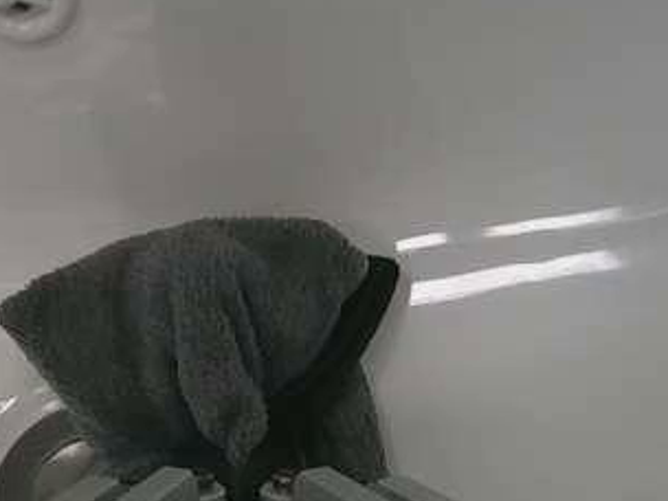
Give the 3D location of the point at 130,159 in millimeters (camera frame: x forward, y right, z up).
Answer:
(222, -54, 24)

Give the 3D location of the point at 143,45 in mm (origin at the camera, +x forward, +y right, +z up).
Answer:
(202, -46, 50)

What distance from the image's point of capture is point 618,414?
0.238m

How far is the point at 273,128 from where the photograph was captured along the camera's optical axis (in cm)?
21.8

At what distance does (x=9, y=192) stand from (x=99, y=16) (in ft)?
0.204

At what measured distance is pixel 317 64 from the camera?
0.681ft

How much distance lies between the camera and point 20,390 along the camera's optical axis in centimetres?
24.4

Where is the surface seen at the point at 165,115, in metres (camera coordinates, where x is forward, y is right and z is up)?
(0.214, -0.043, 0.034)

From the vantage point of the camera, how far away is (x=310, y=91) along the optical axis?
0.212 meters

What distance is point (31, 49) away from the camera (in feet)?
0.666

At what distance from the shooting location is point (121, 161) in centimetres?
22.3

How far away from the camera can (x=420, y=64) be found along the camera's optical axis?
212mm

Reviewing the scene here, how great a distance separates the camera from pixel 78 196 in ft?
0.755
